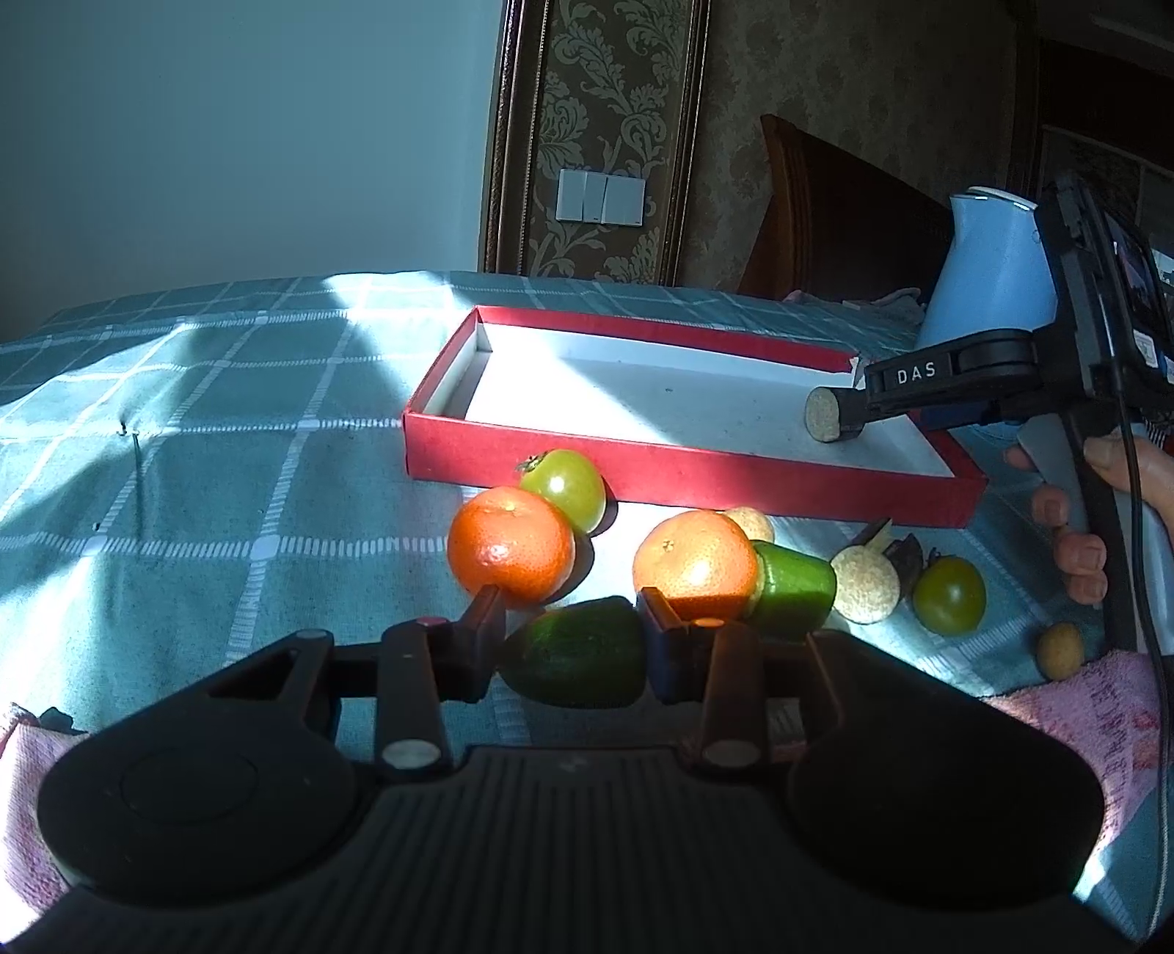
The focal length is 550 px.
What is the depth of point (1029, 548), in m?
0.25
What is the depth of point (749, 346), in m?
0.40
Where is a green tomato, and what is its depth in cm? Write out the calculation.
Location: (564, 478)
Edge pixels: (533, 457), (603, 511)
Span in the image = sqrt((603 - 533)^2 + (511 - 457)^2) = 88 px
Real span: about 3.5 cm
Distance = focal length * real span / span in the image = 550 * 3.5 / 88 = 21.9 cm
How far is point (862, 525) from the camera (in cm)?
25.7
